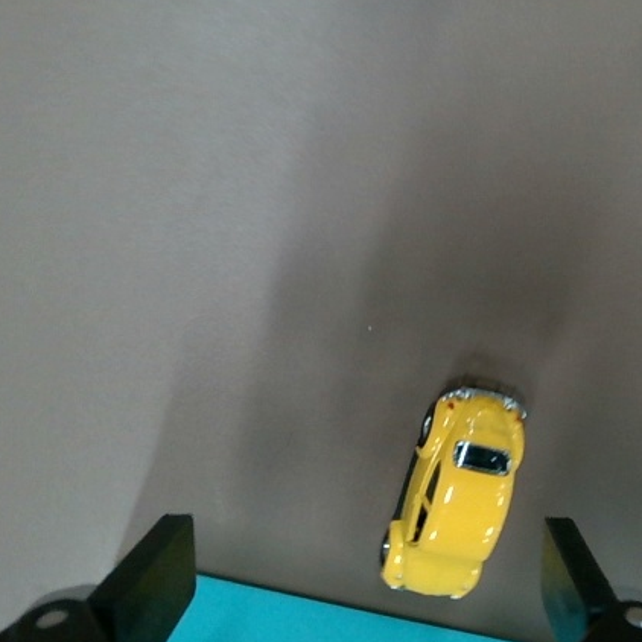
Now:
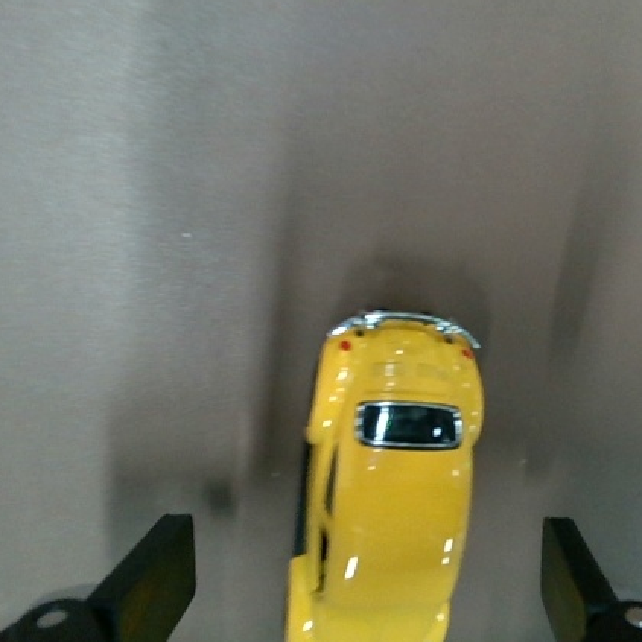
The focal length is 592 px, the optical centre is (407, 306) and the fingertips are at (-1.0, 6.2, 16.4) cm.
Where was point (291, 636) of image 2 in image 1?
[387, 565]
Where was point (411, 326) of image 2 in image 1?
[489, 399]
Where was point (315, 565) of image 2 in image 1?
[412, 527]
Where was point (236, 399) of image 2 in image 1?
[377, 422]
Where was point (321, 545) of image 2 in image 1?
[419, 516]
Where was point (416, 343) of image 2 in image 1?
[490, 410]
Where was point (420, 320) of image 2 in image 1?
[494, 396]
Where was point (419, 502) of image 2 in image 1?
[478, 503]
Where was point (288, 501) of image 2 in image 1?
[395, 486]
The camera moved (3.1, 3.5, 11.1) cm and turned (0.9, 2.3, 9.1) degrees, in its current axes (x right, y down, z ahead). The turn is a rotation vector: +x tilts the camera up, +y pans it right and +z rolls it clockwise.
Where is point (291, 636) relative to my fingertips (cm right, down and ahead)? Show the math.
Match in image 1: (387, 565)
Lens distortion: small
Corrected for the turn = (387, 565) rotated by (-0.9, -2.3, -9.1) degrees = (405, 578)
Parallax in x = 405 − 291 = 114 px
Pixels from centre = 405 − 407 = -2 px
Depth = (focal length × move right − pixels from centre × move ahead) ÷ parallax = (592 × 3.1 − (-2) × 11.1) ÷ 114 = (1835.2 − (-22.2)) ÷ 114 = 1857.4 ÷ 114 = 16.3 cm
Right of the camera = (x − centre x) × depth ÷ focal length = (291 − 407) × 16.3 ÷ 592 = -3.2 cm
Down from the camera = (y − centre y) × depth ÷ focal length = (636 − 306) × 16.3 ÷ 592 = 9.1 cm
From the fingertips = (right, down, depth) − fingertips = (-3.2, 9.1, 16.3) − (-1.0, 6.2, 16.4) = (-2.2, 2.9, -0.1) cm
Would the fingertips close on that exact spot? no
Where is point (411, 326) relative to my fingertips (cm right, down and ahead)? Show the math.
Match in image 1: (489, 399)
Lens distortion: small
Corrected for the turn = (489, 399) rotated by (-0.9, -2.3, -9.1) degrees = (480, 396)
Parallax in y = 396 − 326 = 70 px
Pixels from centre = 396 − 306 = 90 px
Depth = (focal length × move down − pixels from centre × move ahead) ÷ parallax = (592 × 3.5 − 90 × 11.1) ÷ 70 = (2072 − 999) ÷ 70 = 1073 ÷ 70 = 15.3 cm
Right of the camera = (x − centre x) × depth ÷ focal length = (411 − 407) × 15.3 ÷ 592 = 0.1 cm
Down from the camera = (y − centre y) × depth ÷ focal length = (326 − 306) × 15.3 ÷ 592 = 0.5 cm
From the fingertips = (right, down, depth) − fingertips = (0.1, 0.5, 15.3) − (-1.0, 6.2, 16.4) = (1.1, -5.7, -1.1) cm
Would the fingertips close on that exact spot? no
